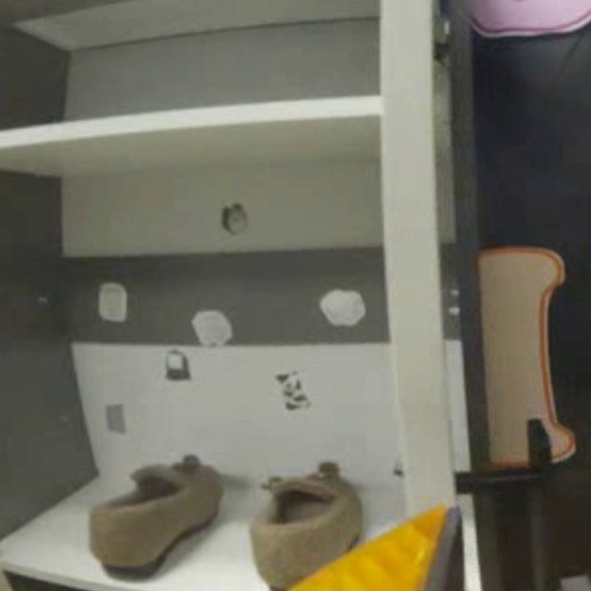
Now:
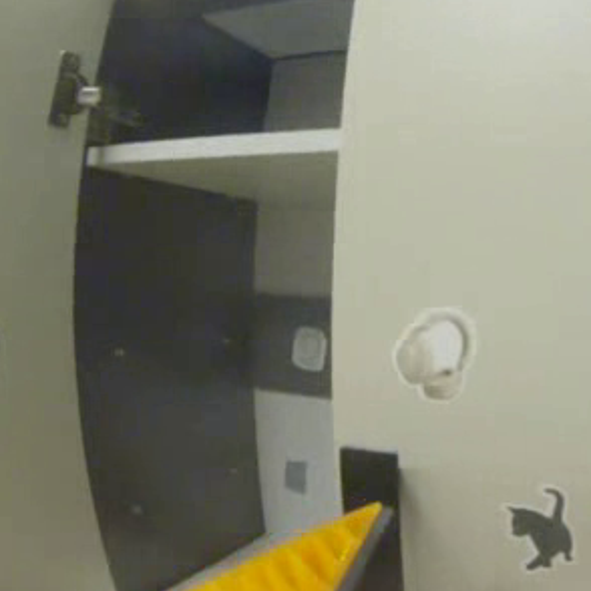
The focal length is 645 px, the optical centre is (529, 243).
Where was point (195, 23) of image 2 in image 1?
[5, 30]
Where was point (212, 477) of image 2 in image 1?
[45, 421]
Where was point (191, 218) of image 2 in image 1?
[7, 193]
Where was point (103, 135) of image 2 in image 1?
out of view
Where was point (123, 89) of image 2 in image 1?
out of view
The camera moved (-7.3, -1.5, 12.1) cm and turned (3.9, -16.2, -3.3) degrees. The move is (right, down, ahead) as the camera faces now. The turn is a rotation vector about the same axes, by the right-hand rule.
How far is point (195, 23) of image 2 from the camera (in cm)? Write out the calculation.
Match in image 1: (5, 30)
Lens distortion: too large to triangulate
Estimated depth ~ 49.6 cm
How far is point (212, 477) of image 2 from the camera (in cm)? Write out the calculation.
Match in image 1: (45, 421)
Lens distortion: too large to triangulate
Estimated depth ~ 55.7 cm
